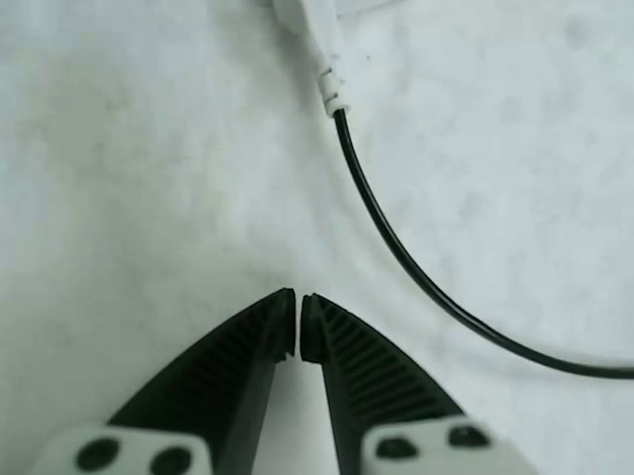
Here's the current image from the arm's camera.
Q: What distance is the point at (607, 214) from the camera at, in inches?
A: 6.6 inches
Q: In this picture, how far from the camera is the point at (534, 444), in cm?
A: 16.4 centimeters
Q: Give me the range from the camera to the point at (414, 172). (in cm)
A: 16.9 centimeters
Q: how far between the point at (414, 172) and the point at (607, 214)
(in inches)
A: 2.9 inches
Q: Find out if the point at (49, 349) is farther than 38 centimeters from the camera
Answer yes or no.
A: No
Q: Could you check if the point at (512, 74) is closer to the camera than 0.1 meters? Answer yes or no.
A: No
